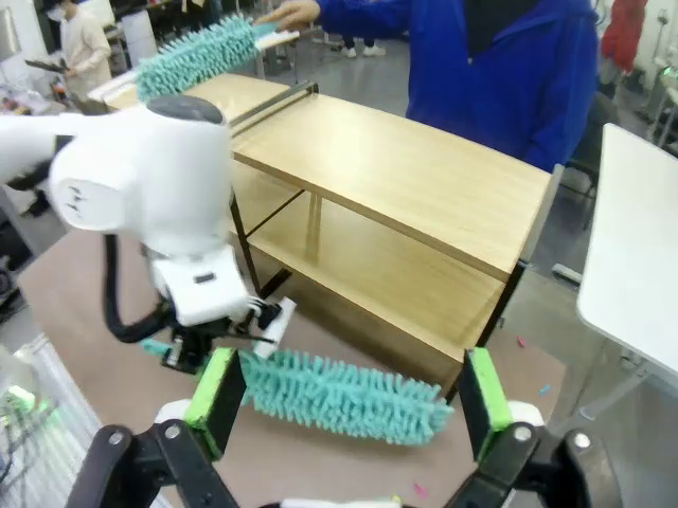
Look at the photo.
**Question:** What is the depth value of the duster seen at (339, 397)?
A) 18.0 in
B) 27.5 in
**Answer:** A) 18.0 in

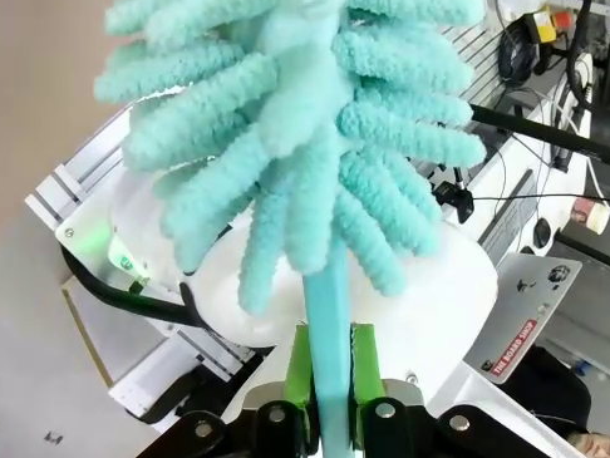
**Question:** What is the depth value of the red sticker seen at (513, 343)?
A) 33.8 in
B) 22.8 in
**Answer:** A) 33.8 in

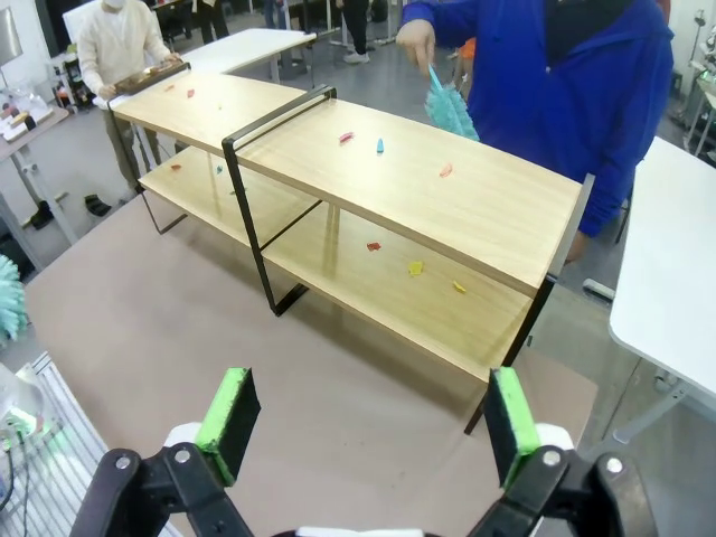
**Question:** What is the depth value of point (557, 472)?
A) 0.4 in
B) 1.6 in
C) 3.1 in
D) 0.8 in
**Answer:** C) 3.1 in

